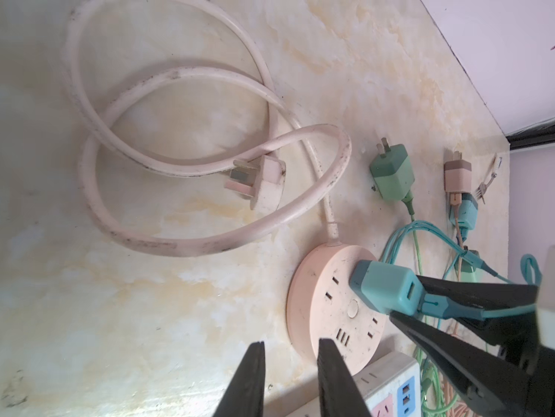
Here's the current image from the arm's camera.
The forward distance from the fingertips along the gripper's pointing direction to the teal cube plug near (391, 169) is 0.191 metres.
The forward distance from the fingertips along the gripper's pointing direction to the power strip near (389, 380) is 0.085 metres.
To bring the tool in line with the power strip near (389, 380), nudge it right.
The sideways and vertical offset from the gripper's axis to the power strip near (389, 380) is 0.097 metres to the right and 0.154 metres down.
